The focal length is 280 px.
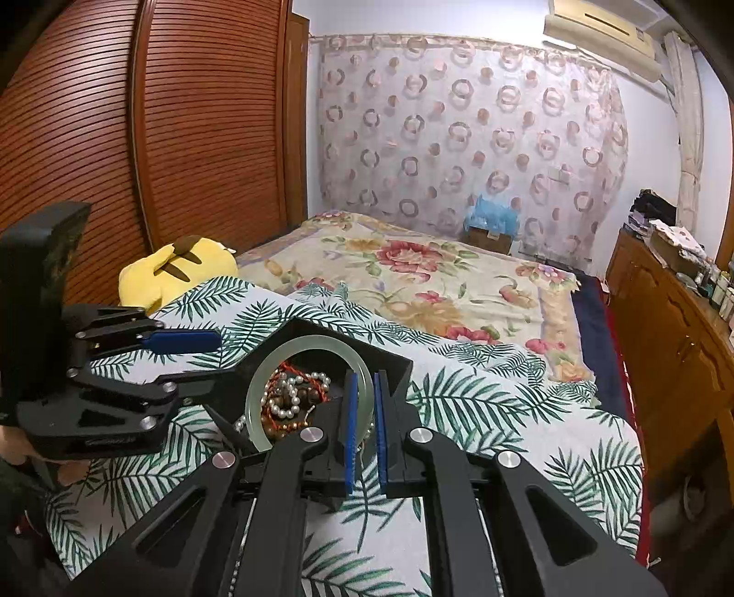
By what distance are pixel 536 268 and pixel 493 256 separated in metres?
0.21

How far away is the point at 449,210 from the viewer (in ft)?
6.25

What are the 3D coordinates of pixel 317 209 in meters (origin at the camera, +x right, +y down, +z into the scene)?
(-0.420, -0.882, 2.346)

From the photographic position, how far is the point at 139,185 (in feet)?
1.98

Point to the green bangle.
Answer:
(266, 391)

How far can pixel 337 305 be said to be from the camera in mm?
740

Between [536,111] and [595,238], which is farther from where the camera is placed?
[595,238]

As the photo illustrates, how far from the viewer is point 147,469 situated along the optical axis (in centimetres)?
17.3

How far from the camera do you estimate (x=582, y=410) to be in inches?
9.10

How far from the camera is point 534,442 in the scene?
21.3 centimetres

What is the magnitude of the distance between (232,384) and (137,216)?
0.90 meters

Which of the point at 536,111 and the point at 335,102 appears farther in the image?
the point at 335,102

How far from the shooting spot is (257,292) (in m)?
0.41

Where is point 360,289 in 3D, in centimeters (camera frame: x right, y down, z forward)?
(-1.6, -7.0, 94.4)

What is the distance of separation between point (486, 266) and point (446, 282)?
10.38 inches

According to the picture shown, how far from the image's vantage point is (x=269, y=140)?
1058mm

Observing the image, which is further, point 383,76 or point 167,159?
point 383,76

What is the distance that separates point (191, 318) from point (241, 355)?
0.13 meters
